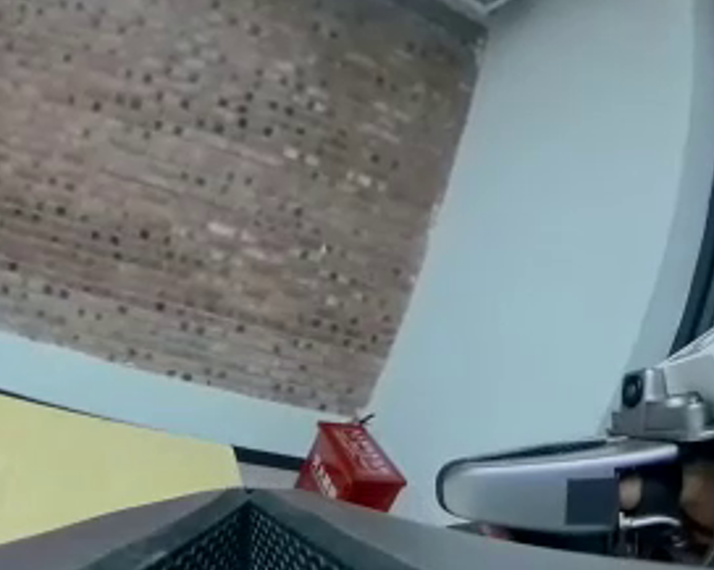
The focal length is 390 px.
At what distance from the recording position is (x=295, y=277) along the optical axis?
174.3cm

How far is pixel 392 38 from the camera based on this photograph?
5.634 feet

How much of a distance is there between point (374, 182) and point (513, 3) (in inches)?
45.72

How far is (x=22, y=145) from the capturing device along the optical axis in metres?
1.150

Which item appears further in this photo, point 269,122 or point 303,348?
point 303,348

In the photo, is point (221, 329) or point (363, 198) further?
point (363, 198)

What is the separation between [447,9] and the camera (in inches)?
71.06

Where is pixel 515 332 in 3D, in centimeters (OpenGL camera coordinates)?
(55.5, -16.0, -139.9)

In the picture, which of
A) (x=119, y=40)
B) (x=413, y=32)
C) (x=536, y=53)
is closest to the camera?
(x=119, y=40)

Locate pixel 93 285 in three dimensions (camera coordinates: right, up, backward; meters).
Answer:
(-1.071, 0.003, -1.380)

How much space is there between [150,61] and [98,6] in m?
0.338

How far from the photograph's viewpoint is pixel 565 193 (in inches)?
53.12

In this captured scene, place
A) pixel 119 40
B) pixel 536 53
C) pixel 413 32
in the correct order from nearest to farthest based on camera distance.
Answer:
pixel 119 40 → pixel 536 53 → pixel 413 32

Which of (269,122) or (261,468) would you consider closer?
(269,122)

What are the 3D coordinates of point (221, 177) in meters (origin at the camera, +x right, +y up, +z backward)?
(-0.539, 0.452, -1.528)

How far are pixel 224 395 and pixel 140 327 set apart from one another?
0.507 meters

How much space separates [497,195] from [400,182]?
0.444 meters

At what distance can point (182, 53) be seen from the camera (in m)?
1.360

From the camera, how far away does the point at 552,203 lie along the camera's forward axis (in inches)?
54.78

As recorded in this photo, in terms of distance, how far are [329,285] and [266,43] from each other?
1.094m

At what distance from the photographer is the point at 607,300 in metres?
1.120

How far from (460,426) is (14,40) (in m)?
2.342

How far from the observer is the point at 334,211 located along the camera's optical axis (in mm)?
1760
